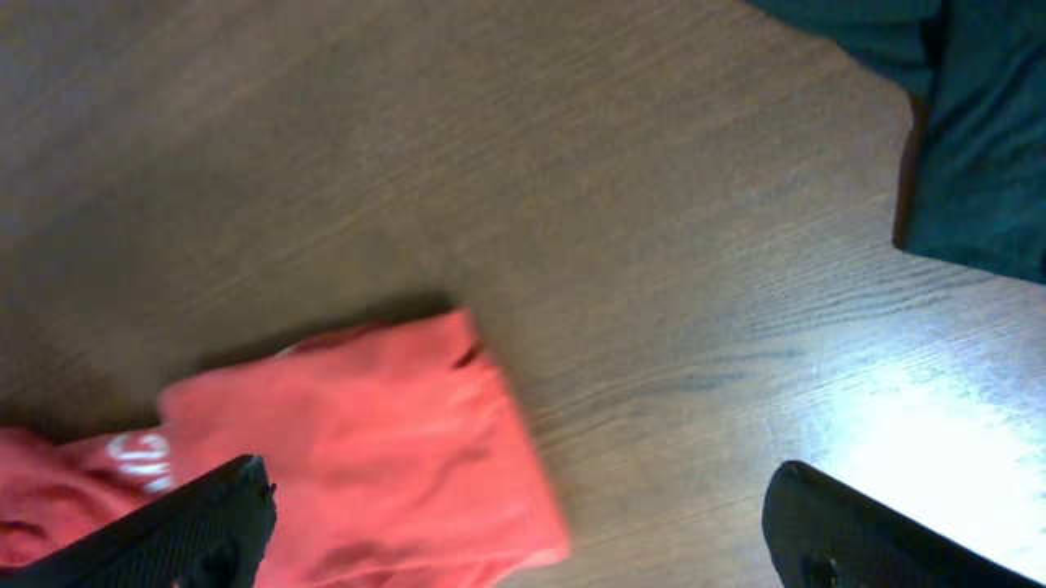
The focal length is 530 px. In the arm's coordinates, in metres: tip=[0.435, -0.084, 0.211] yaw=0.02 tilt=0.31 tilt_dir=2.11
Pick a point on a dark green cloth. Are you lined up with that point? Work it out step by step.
Dark green cloth: at (965, 131)
Where the gripper would land: (578, 293)
Offset right in the image ≈ 0.183 m
Offset up in the image ≈ 0.087 m
Image right, in the arm's axes = (cos(yaw), sin(yaw)) = (cos(0.02), sin(0.02)) = (1.000, 0.020)
Image up, in the arm's axes = (-sin(yaw), cos(yaw)) = (-0.020, 1.000)
Move = offset right × image right + offset up × image up = 0.183 × (1.000, 0.020) + 0.087 × (-0.020, 1.000) = (0.181, 0.091) m
Target = tip + move = (0.435, -0.084) + (0.181, 0.091) = (0.616, 0.007) m
Distance to move = √(0.181² + 0.091²) = 0.203 m
Lined up (within 0.02 m)? 0.203 ≥ 0.02, so no
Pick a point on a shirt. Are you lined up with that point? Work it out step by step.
Shirt: at (362, 458)
Where the gripper would land: (578, 293)
Offset right in the image ≈ -0.139 m
Offset up in the image ≈ -0.115 m
Image right, in the arm's axes = (cos(yaw), sin(yaw)) = (cos(0.02), sin(0.02)) = (1.000, 0.020)
Image up, in the arm's axes = (-sin(yaw), cos(yaw)) = (-0.020, 1.000)
Move = offset right × image right + offset up × image up = -0.139 × (1.000, 0.020) + (-0.115) × (-0.020, 1.000) = (-0.137, -0.118) m
Target = tip + move = (0.435, -0.084) + (-0.137, -0.118) = (0.298, -0.202) m
Distance to move = √((-0.137)² + (-0.118)²) = 0.181 m
Lined up (within 0.02 m)? 0.181 ≥ 0.02, so no
